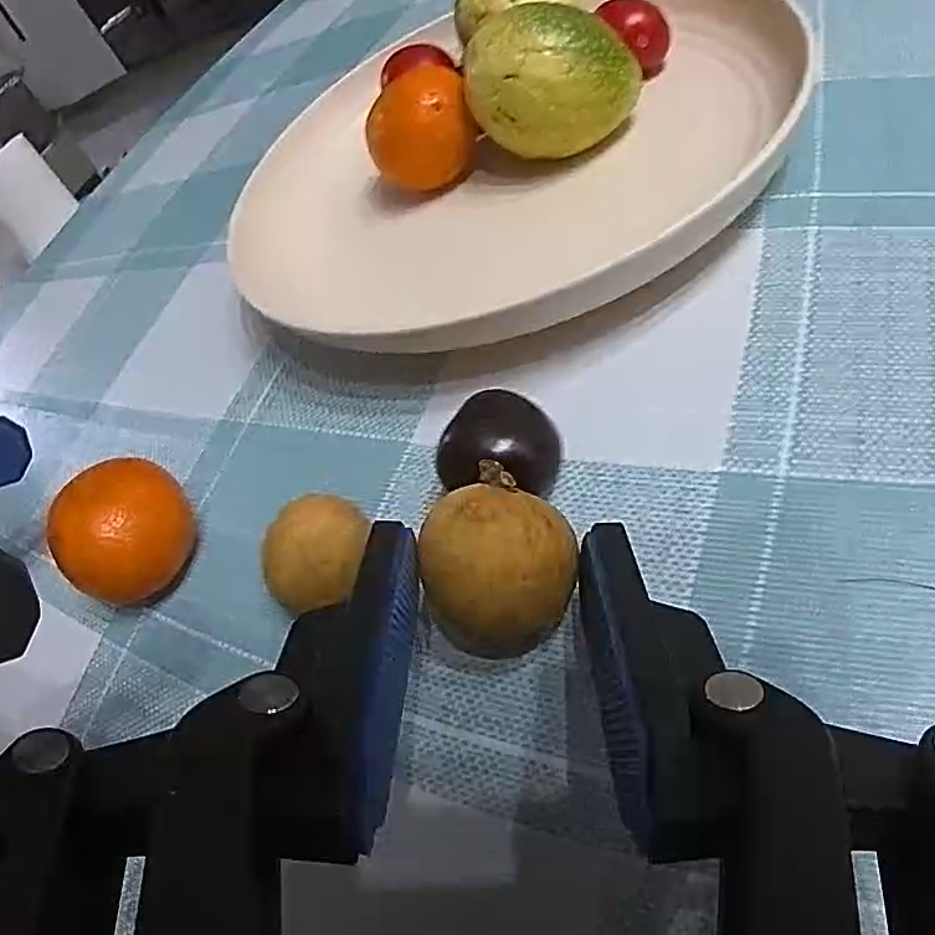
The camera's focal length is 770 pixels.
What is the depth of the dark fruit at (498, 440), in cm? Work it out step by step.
Physical size: about 2.5 cm
Opposite edges: (441, 437), (560, 445)
Apparent size = sqrt((560 - 441)^2 + (445 - 437)^2) = 119 px
Depth = focal length * physical size / apparent size = 770 * 2.5 / 119 = 16.2 cm
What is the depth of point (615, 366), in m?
0.18
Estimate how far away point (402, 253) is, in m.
0.24
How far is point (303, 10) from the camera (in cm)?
54.9
